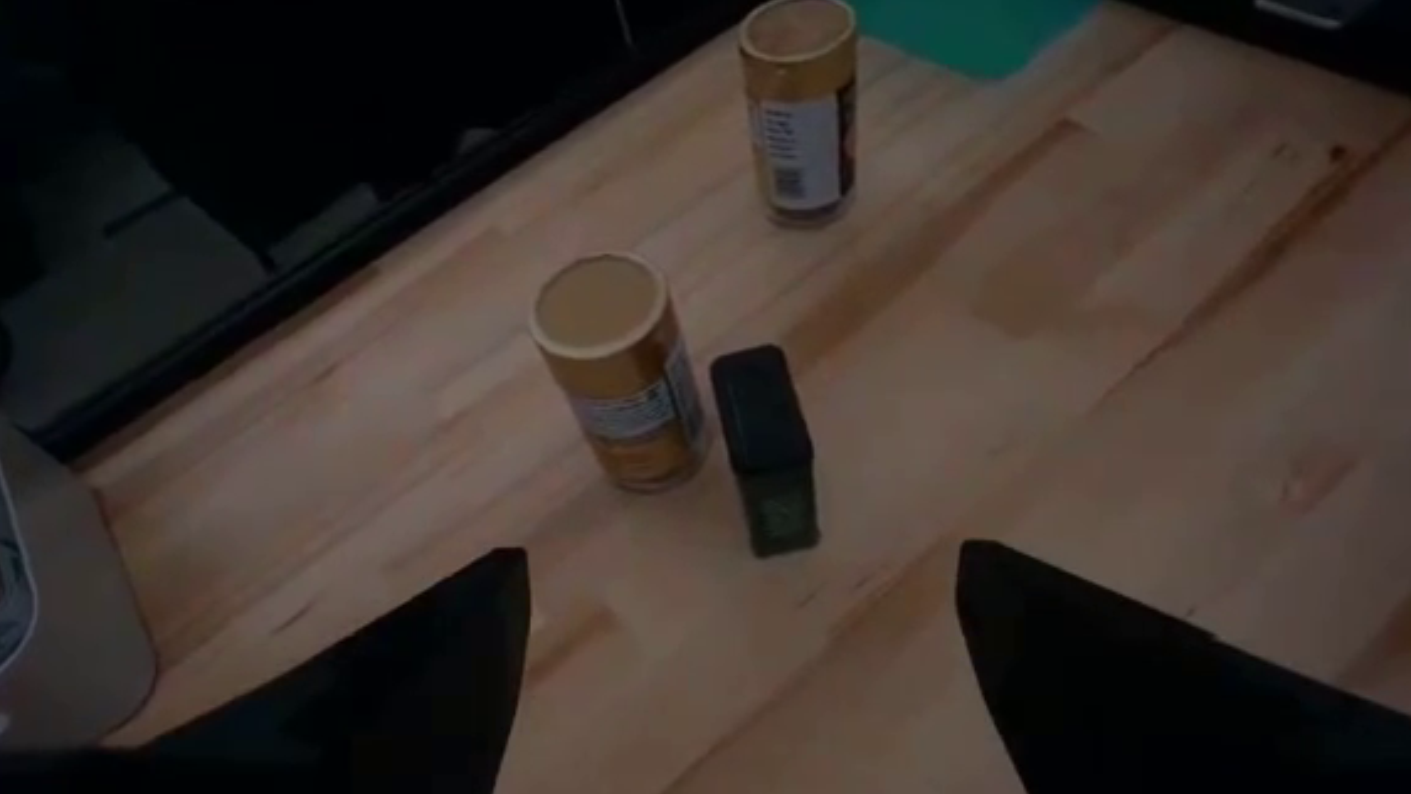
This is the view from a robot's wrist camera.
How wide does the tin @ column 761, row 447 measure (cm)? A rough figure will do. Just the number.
3
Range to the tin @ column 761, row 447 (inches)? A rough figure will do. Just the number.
12
